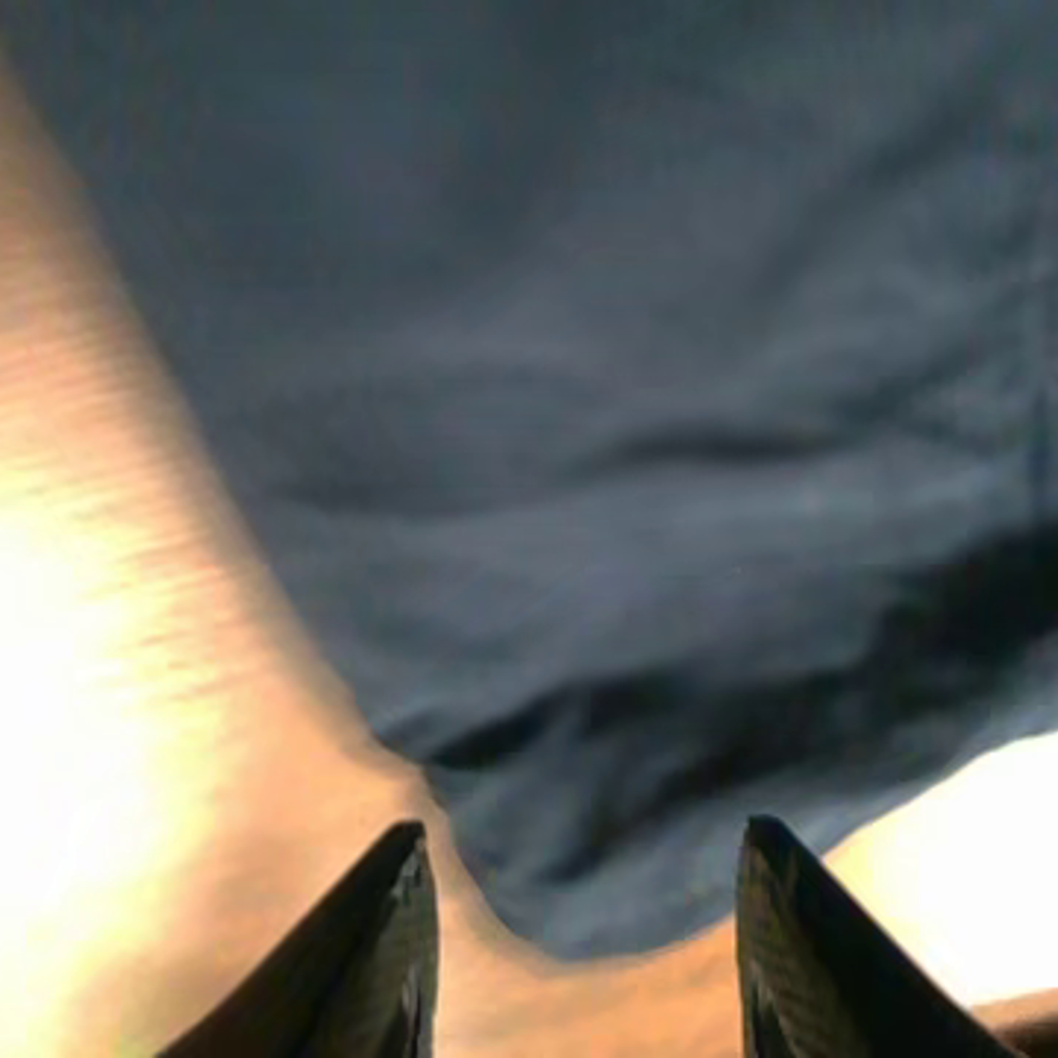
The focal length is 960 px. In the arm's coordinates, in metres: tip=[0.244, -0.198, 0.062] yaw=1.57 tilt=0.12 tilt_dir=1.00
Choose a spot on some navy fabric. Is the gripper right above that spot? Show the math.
Navy fabric: pixel (768, 383)
Spot straight below the gripper: (547, 508)
Offset right in the picture ≈ 0.036 m
Offset up in the picture ≈ 0.022 m
Picture right, in the arm's axes = (cos(yaw), sin(yaw)) = (cos(1.57), sin(1.57)) = (0.001, 1.000)
Picture up, in the arm's axes = (-sin(yaw), cos(yaw)) = (-1.000, 0.001)
Move = offset right * picture right + offset up * picture up = 0.036 * (0.001, 1.000) + 0.022 * (-1.000, 0.001) = (-0.022, 0.036) m
Goal = tip + move = (0.244, -0.198) + (-0.022, 0.036) = (0.222, -0.162) m
Length of the move = sqrt((-0.022)^2 + 0.036^2) = 0.042 m
Lined up (within 0.02 m)? 0.042 >= 0.02, so no
